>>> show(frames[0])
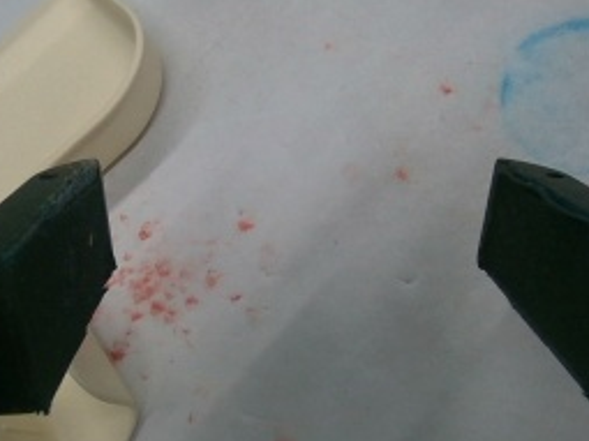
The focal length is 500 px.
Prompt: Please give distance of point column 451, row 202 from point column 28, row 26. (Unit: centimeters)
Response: My estimate is 19 cm.

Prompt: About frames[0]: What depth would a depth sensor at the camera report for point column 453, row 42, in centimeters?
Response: Somewhere near 15 cm.

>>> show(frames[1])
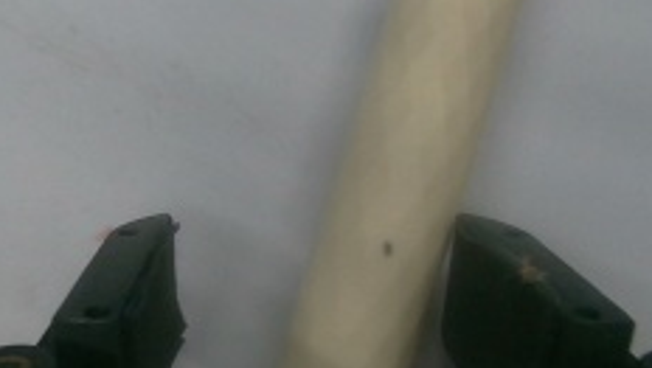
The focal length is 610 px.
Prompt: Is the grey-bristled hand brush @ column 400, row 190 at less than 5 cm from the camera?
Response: no

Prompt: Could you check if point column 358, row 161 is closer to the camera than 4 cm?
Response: no

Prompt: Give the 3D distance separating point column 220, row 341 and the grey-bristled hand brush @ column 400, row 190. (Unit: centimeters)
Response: ~5 cm

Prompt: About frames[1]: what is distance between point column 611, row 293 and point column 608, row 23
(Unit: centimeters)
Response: Looks like 6 cm.

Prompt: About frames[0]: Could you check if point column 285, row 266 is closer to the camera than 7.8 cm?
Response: no

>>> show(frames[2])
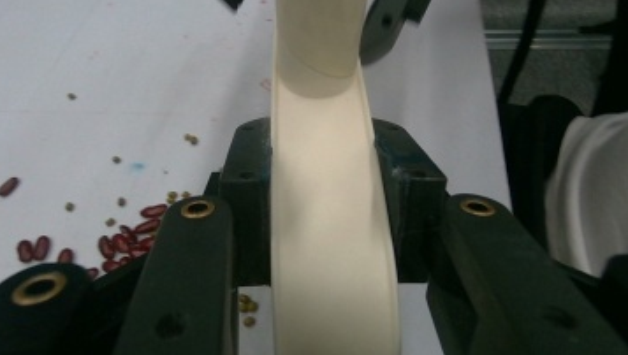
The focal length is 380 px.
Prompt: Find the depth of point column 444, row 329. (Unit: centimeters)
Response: Approximately 8 cm.

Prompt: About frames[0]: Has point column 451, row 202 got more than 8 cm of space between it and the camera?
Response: yes

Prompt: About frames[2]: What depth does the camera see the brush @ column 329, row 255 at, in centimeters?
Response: Looks like 8 cm.

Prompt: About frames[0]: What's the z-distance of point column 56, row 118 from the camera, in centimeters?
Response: Roughly 18 cm.

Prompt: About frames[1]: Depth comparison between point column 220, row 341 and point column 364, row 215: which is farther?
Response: point column 220, row 341

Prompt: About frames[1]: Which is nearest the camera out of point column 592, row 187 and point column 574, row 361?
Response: Closer: point column 574, row 361

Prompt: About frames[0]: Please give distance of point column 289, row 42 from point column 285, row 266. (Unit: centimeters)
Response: approx 8 cm

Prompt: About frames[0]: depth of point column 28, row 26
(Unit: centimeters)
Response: The camera is 21 cm from point column 28, row 26.

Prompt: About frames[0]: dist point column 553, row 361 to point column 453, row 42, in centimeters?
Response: Somewhere around 9 cm.

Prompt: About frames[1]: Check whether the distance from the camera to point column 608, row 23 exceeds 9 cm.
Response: yes

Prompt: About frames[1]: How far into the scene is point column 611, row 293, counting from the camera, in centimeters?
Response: Around 12 cm.

